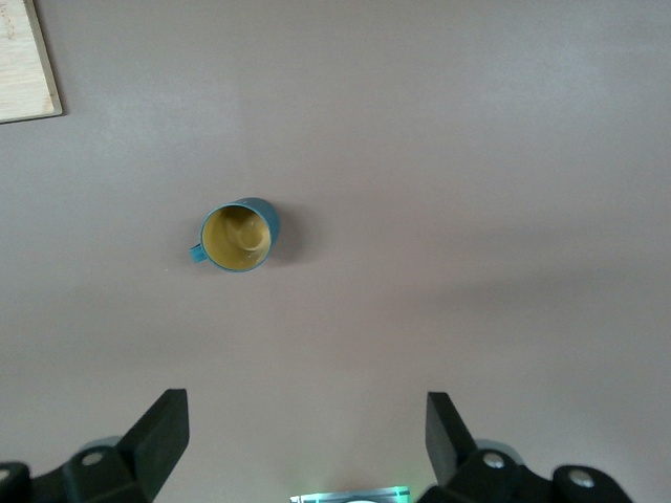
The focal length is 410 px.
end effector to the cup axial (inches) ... 15.8
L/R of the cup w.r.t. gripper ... left
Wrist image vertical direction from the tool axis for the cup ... up
